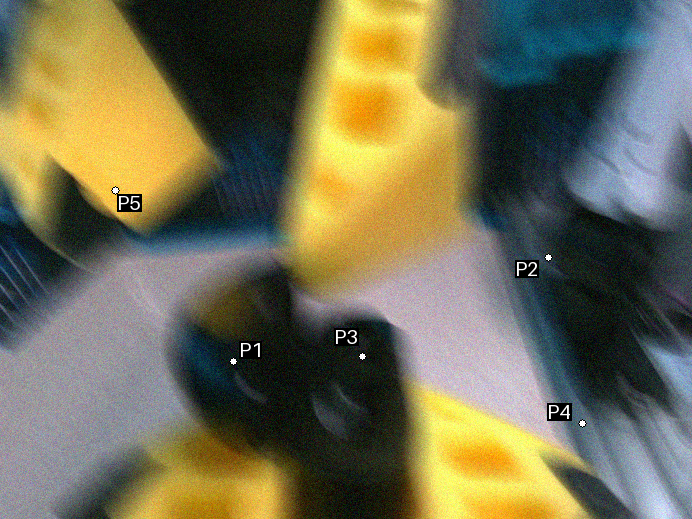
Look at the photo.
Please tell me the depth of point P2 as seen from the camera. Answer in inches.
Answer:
15.5
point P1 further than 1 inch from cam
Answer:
Yes
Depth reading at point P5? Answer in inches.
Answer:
3.9
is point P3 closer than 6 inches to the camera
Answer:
Yes
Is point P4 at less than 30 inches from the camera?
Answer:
Yes
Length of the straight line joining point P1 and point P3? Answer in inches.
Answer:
1.4
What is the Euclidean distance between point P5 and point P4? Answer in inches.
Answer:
15.6
